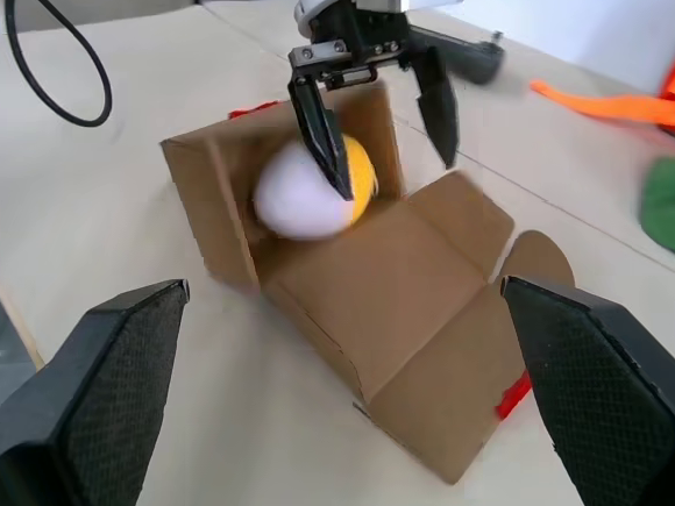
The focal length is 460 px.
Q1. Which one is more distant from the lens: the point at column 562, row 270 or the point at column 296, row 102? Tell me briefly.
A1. Looks like the point at column 562, row 270.

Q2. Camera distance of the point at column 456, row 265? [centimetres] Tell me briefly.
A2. The point at column 456, row 265 sits about 31.0 cm away.

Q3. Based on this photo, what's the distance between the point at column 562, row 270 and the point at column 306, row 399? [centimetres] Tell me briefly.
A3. Straight line: 20.7 cm.

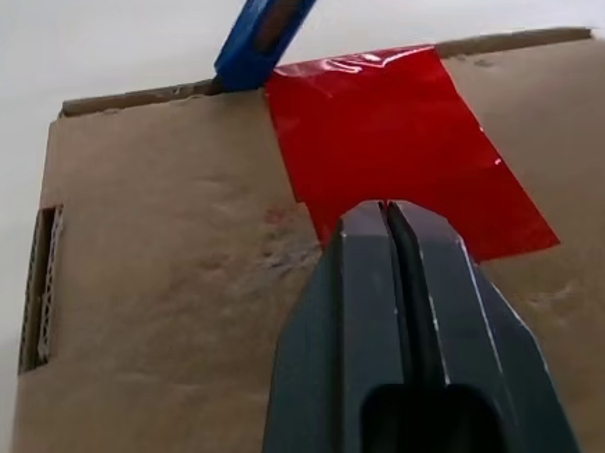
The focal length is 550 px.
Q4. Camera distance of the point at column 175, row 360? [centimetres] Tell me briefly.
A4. The point at column 175, row 360 sits about 9.6 cm away.

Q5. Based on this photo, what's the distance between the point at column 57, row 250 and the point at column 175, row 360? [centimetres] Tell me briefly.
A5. Straight line: 3.8 cm.

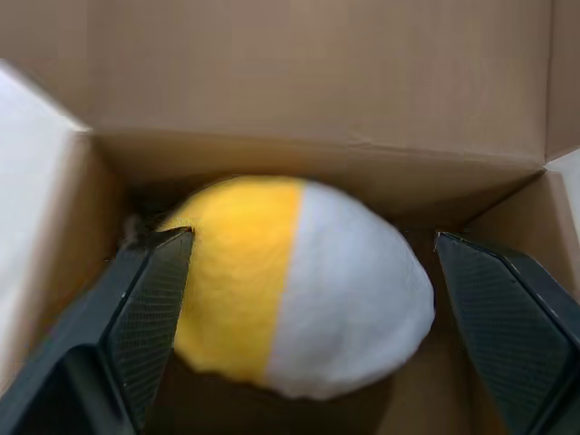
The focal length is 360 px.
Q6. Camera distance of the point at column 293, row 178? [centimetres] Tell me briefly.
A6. The point at column 293, row 178 sits about 11.5 cm away.

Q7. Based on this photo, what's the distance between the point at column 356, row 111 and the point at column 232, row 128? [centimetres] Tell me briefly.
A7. Straight line: 3.7 cm.

